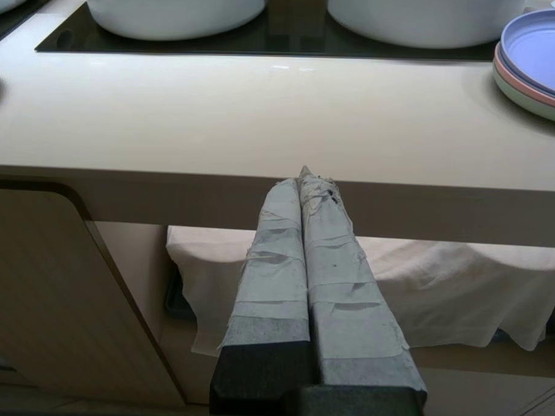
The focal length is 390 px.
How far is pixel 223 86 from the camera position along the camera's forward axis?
530 mm

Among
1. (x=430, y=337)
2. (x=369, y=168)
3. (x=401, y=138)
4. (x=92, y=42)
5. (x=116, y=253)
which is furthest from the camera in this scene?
(x=430, y=337)

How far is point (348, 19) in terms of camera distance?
2.029ft

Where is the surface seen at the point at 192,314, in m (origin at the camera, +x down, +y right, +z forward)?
(0.222, -0.176, 0.805)

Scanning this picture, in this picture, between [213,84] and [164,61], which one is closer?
[213,84]

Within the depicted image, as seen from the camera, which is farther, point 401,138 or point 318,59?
point 318,59

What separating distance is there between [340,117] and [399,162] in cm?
10.1

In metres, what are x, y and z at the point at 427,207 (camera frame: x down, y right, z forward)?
(-0.001, 0.158, 0.414)

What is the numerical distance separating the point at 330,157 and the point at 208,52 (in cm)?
30.2

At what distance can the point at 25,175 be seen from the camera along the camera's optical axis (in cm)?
44.4

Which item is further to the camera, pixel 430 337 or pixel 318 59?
pixel 430 337

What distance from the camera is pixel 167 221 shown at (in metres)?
0.469

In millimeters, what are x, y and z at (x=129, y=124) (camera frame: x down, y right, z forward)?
(-101, -180, 469)

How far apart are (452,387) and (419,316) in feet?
0.699

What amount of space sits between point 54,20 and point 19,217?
0.414 metres

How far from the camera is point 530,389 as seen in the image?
0.801 meters

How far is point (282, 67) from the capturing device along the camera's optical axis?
1.849ft

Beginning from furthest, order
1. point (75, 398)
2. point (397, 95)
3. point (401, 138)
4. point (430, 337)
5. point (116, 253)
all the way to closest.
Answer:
point (75, 398)
point (430, 337)
point (116, 253)
point (397, 95)
point (401, 138)

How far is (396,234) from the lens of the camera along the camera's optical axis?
45.0 centimetres

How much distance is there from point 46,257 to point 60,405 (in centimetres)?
78.3

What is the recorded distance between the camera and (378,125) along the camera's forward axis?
46.5 centimetres

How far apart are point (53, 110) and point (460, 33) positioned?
1.876 feet

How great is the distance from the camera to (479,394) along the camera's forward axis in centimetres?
84.2
